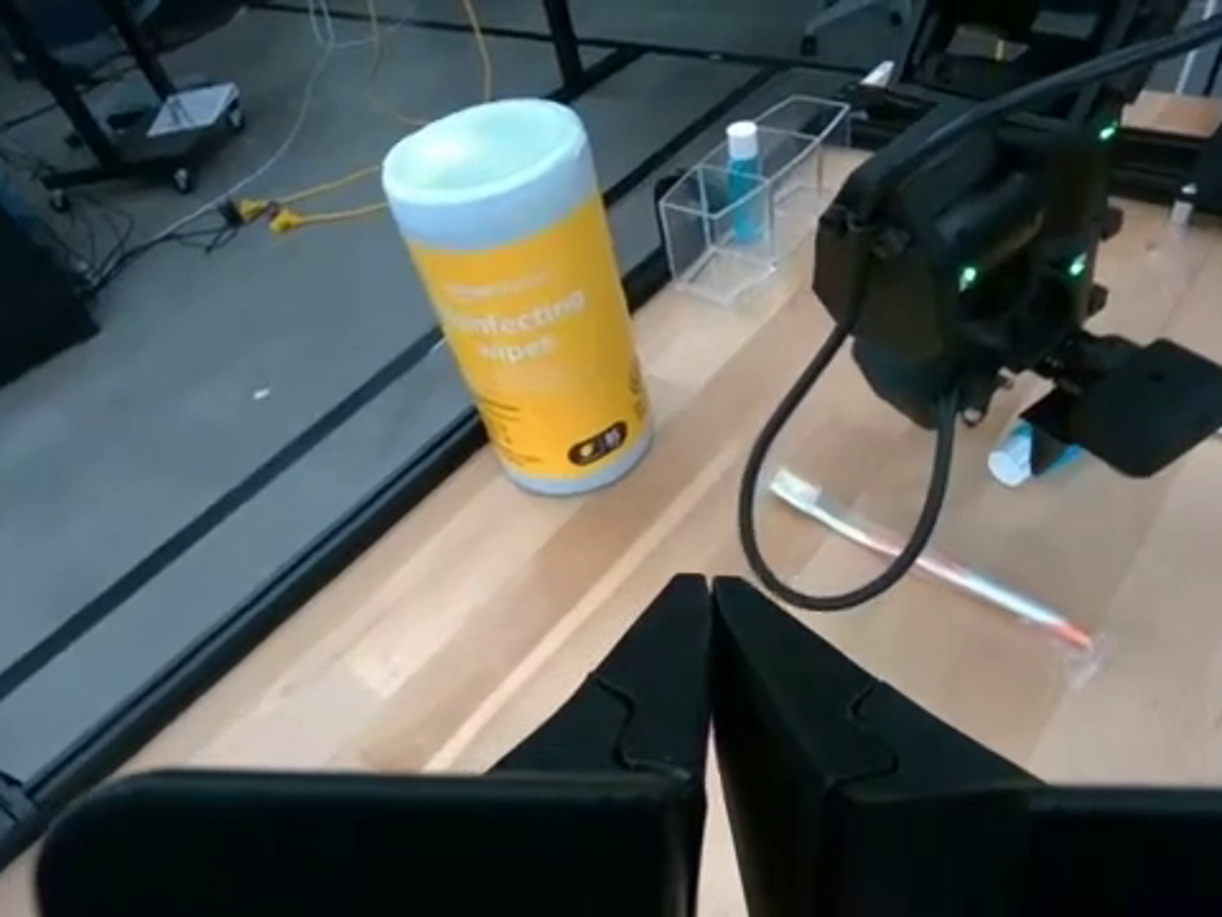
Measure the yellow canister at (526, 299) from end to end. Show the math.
Real size ≈ 22.7 cm
Endpoints: (470, 111), (583, 489)
Apparent size = √((583 - 470)² + (489 - 111)²) = 395 px
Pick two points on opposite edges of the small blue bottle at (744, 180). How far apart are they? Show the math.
Real size ≈ 9.1 cm
Endpoints: (739, 123), (751, 242)
Apparent size = √((751 - 739)² + (242 - 123)²) = 120 px
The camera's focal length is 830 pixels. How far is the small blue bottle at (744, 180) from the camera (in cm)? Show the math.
Depth = focal length · real size / apparent size = 830 · 9.1 / 120 = 62.9 cm
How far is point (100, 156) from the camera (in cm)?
309.3
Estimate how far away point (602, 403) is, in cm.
48.9
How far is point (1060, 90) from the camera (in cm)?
26.6
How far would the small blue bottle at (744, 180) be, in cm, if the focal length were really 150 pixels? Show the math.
Depth = focal length · real size / apparent size = 150 · 9.1 / 120 = 11.4 cm
